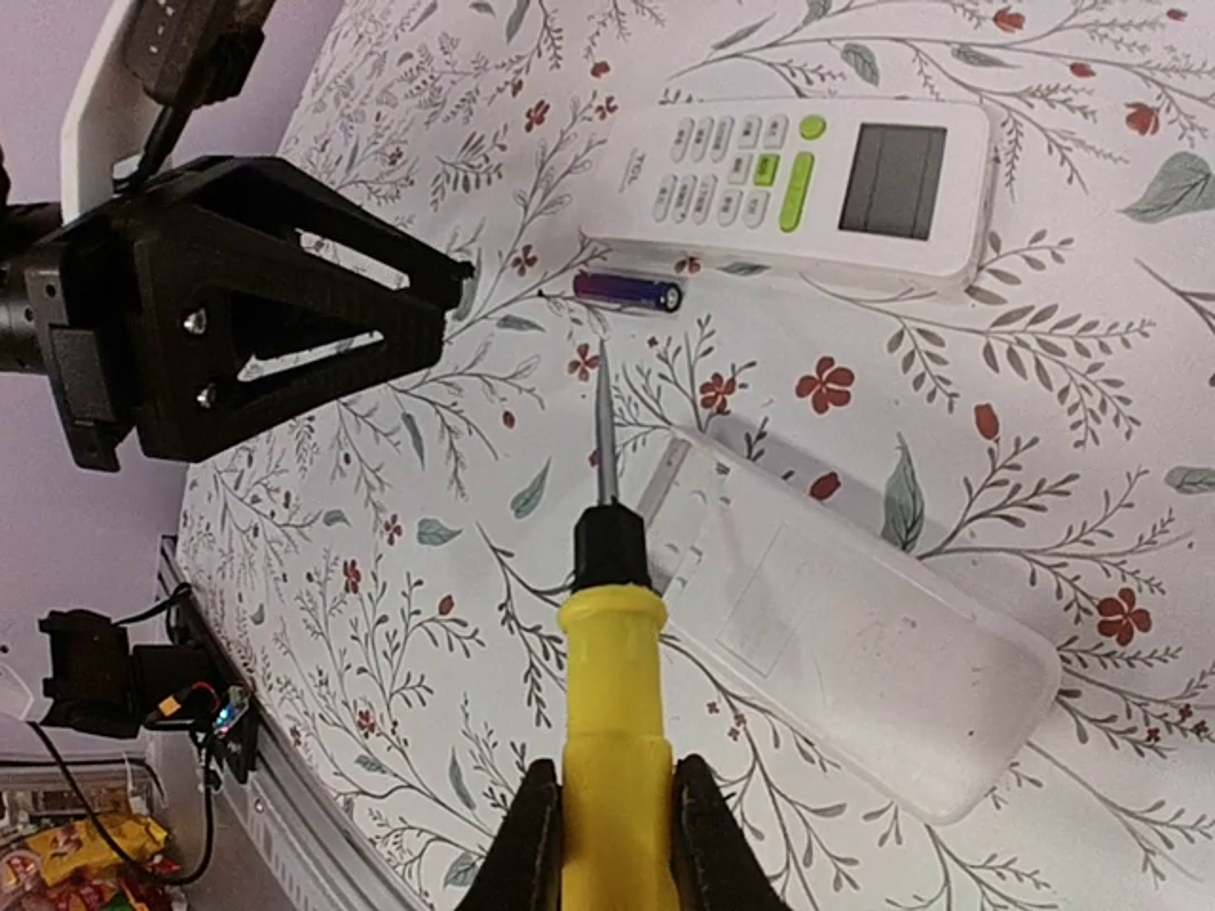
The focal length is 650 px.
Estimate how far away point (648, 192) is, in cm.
20.8
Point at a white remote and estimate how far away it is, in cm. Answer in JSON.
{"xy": [859, 190], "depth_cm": 16.3}
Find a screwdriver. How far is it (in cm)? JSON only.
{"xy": [614, 617], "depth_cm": 10.0}
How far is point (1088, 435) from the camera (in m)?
0.132
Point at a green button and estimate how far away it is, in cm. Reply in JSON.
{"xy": [803, 166], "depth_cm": 17.3}
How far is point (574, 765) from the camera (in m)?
0.086
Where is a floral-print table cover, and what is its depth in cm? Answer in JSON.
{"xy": [1014, 427], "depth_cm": 14.5}
